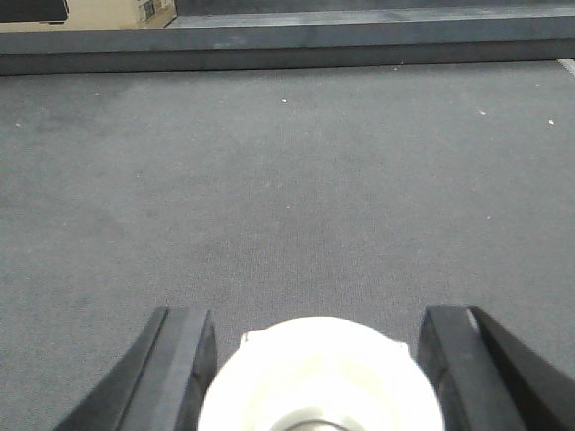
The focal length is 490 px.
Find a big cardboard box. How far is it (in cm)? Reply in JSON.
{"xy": [60, 7], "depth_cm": 84.6}
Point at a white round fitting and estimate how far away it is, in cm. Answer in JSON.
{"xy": [313, 388], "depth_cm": 10.2}
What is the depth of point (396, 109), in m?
0.747
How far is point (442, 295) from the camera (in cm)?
45.0
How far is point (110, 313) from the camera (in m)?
0.450
